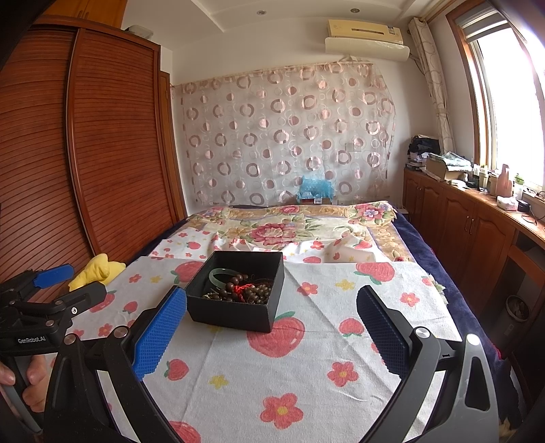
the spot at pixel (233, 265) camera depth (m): 0.37
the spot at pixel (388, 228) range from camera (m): 1.09
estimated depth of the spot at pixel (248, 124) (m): 1.95
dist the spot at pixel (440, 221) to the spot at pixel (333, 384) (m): 1.67
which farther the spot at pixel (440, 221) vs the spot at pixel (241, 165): spot at pixel (241, 165)
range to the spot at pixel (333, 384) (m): 0.18
